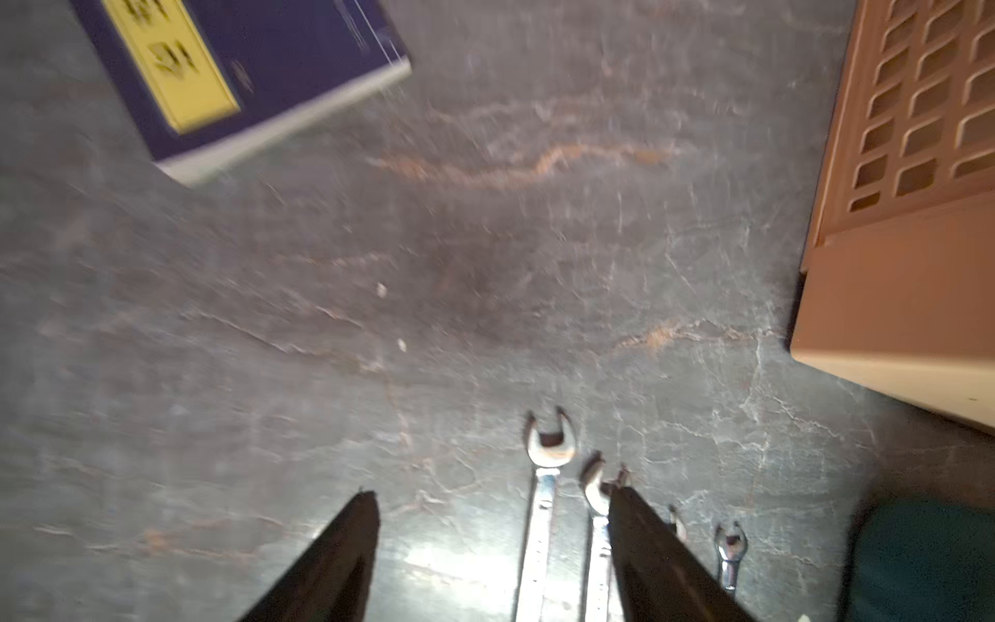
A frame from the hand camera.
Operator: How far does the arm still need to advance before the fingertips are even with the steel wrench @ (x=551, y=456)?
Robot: About 0.071 metres.
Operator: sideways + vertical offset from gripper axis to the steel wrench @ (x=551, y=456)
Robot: Right: 0.030 metres, down: 0.063 metres.
